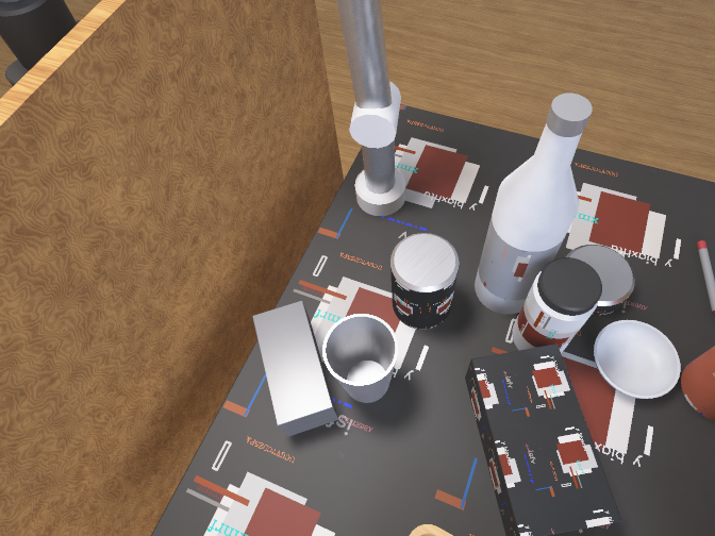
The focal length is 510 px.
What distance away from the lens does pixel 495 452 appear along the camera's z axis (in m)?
0.497

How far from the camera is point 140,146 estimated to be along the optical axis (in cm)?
51.1

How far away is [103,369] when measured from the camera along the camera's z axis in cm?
56.4

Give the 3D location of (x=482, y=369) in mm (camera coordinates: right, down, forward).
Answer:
(131, 106, 530)

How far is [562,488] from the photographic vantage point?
46.9 centimetres

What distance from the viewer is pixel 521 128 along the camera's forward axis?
1.591 meters

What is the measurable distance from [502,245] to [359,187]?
0.821ft

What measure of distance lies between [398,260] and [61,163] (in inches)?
12.71

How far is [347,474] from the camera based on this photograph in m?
0.555

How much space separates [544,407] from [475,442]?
0.094 m

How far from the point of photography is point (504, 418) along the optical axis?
0.504 m

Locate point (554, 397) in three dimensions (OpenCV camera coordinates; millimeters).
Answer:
(199, 130, 510)

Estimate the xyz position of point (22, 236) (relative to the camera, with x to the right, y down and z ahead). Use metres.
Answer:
(-0.268, -0.025, 0.421)

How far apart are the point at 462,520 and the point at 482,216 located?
38.2cm

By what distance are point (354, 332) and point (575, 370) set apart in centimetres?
26.3

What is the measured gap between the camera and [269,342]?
1.889 ft

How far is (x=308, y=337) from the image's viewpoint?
57.5 cm

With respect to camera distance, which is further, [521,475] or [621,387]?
[621,387]

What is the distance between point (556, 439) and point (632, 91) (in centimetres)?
152.4
